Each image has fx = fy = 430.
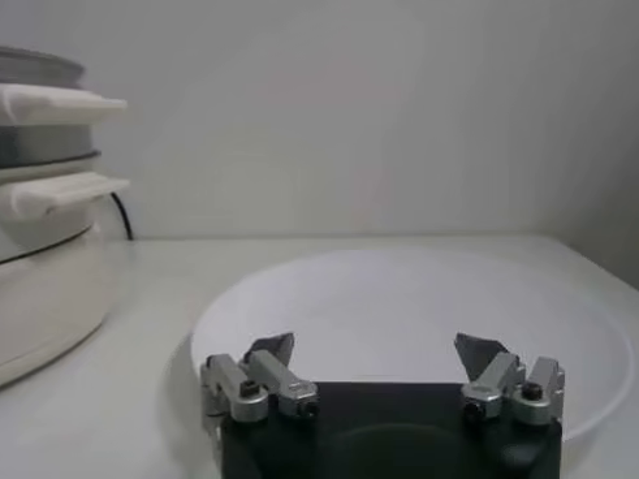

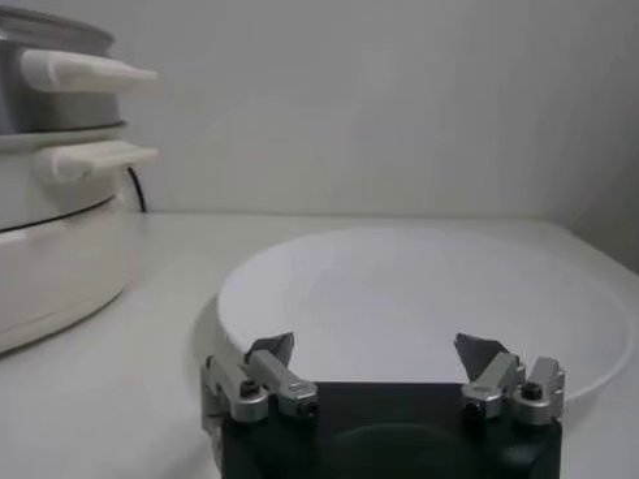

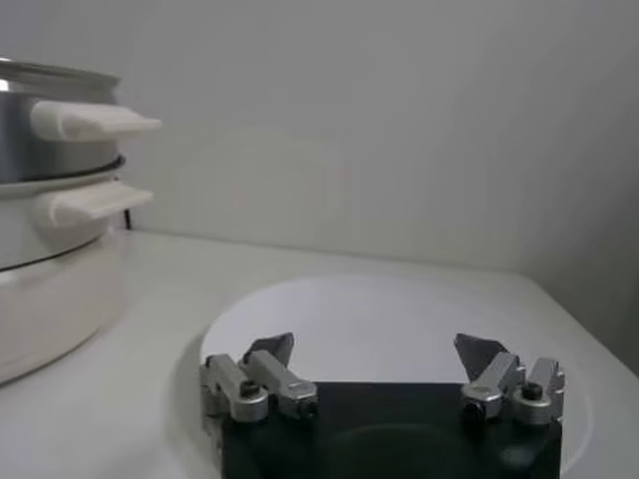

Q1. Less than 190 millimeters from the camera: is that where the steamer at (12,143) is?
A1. no

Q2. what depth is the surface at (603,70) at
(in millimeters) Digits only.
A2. 569

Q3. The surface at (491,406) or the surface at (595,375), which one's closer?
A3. surface at (491,406)

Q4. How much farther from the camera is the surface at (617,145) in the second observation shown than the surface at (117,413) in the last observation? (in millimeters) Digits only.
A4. 287

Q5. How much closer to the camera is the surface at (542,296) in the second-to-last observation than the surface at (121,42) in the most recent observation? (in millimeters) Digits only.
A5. 250

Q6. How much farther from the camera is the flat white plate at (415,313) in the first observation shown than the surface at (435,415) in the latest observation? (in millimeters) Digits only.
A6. 249

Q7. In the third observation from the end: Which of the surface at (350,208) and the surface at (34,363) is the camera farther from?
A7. surface at (350,208)

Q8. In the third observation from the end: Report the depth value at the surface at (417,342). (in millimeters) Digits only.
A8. 340

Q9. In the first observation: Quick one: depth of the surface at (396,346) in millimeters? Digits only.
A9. 337

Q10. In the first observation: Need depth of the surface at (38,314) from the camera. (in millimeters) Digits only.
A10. 323

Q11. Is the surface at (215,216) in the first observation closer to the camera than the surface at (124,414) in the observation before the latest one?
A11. no

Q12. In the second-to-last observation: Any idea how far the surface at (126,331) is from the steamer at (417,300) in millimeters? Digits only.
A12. 244

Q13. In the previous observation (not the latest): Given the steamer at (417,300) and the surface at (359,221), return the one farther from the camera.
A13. surface at (359,221)

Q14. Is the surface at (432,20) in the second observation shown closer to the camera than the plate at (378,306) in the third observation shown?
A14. no

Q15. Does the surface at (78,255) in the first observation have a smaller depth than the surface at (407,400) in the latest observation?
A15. no

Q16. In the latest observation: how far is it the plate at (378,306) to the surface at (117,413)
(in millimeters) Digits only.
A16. 270

